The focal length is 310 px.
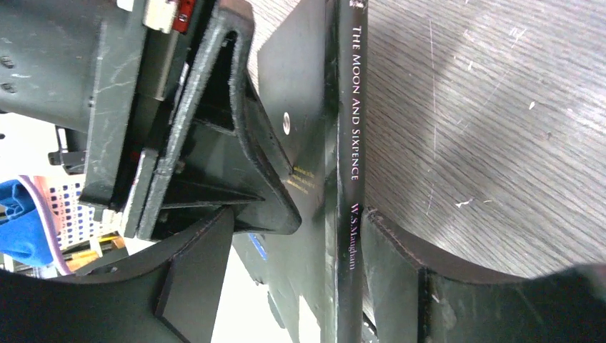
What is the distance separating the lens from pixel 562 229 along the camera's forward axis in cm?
13.6

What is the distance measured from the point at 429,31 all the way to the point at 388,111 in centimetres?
4.9

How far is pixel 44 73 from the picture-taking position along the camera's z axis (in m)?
0.098

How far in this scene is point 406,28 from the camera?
0.178 metres

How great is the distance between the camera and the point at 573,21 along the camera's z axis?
12.5 cm

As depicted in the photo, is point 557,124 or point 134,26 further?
point 557,124

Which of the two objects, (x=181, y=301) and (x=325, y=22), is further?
(x=325, y=22)

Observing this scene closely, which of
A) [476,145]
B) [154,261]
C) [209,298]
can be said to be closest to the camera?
[154,261]

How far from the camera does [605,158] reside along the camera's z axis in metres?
0.123

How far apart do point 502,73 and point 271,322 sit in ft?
0.978

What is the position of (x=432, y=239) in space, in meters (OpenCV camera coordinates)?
(0.079, 0.038, 0.183)

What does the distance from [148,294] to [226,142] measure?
0.067 m

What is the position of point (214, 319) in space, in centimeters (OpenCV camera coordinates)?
(-3.3, 5.6, 12.0)

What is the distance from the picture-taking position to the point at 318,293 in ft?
0.560

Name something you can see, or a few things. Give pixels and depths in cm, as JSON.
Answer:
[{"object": "black book", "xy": [307, 107], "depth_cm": 16.2}]

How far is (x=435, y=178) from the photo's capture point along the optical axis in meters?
0.177

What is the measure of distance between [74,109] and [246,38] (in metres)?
0.066

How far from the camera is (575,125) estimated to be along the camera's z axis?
12.8 cm
